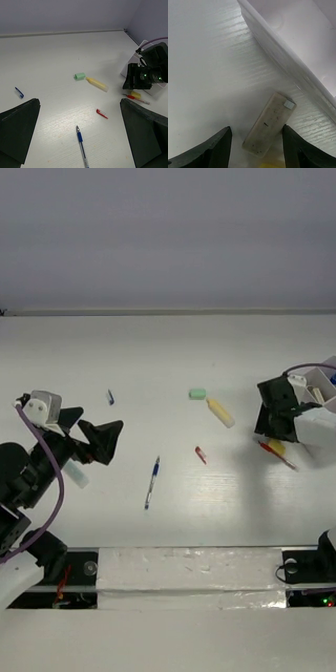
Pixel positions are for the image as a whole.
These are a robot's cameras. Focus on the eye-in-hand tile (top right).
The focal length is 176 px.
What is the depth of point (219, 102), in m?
0.15
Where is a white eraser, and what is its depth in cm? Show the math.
Pixel: (268, 123)
Opposite edges: (251, 152), (286, 96)
Apparent size = sqrt((286 - 251)^2 + (152 - 96)^2) = 66 px
Physical size: about 5.5 cm
Distance = focal length * physical size / apparent size = 176 * 5.5 / 66 = 14.7 cm
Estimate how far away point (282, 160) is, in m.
0.16
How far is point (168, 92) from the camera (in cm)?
14.3
